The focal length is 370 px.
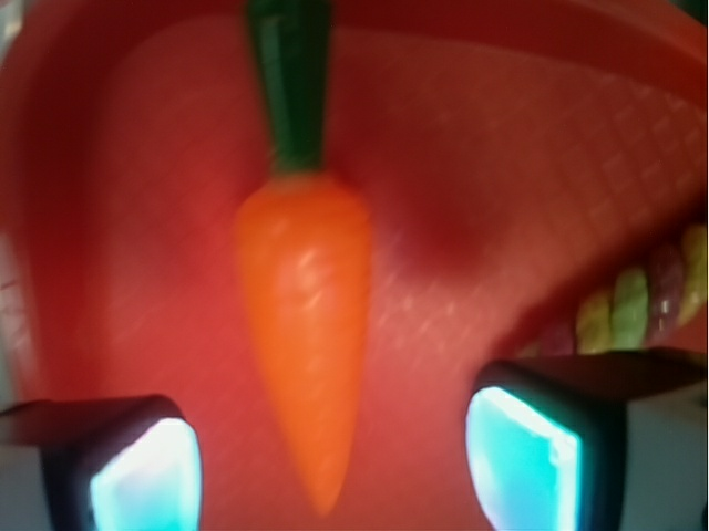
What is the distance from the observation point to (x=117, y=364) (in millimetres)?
115

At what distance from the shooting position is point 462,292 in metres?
0.11

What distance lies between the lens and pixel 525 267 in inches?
4.04

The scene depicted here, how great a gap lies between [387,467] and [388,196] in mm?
95

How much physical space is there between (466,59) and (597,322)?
0.08m

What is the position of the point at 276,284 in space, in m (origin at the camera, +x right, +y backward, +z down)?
(-0.014, -0.084, 0.003)

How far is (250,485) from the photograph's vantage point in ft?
0.43

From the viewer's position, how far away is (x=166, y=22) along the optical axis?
0.08 meters

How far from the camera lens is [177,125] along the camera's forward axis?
0.305 feet

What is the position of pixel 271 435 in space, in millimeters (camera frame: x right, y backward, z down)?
(-22, -124, 56)

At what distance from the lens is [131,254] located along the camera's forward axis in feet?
0.34

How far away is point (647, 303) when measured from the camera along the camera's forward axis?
0.305ft

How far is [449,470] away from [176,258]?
11.8 centimetres

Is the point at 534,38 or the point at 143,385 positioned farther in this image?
the point at 143,385

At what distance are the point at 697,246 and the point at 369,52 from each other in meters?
0.10

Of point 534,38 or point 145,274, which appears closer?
point 534,38

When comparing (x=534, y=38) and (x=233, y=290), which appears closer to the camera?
(x=534, y=38)

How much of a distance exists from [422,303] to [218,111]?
0.251 feet

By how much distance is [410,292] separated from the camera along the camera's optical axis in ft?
0.35

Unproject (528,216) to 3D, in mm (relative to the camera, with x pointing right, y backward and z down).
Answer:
(53, -98, -15)

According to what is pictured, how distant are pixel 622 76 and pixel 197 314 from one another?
0.13 metres
